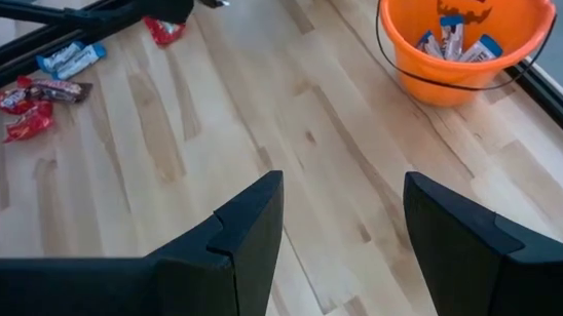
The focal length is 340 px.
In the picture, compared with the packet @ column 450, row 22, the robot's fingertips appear lower.
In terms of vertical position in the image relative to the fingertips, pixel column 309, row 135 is further up.
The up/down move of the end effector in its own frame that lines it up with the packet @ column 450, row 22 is 1.5 inches up.
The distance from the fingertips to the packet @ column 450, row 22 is 15.7 inches.
